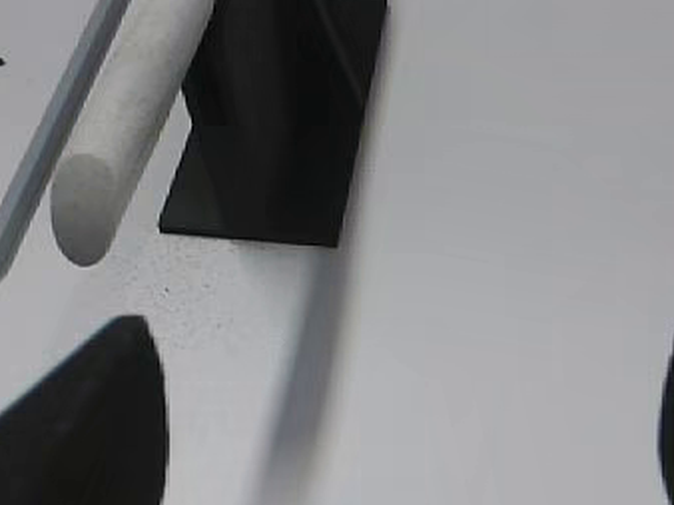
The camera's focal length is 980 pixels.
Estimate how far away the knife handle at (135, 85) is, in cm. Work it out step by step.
Real size: about 2.3 cm
Opposite edges: (100, 70), (175, 103)
Apparent size = sqrt((175 - 100)^2 + (103 - 70)^2) = 82 px
Distance = focal length * real size / apparent size = 980 * 2.3 / 82 = 27.5 cm
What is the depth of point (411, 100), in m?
0.46
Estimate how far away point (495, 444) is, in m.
0.36
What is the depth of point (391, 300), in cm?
39.7
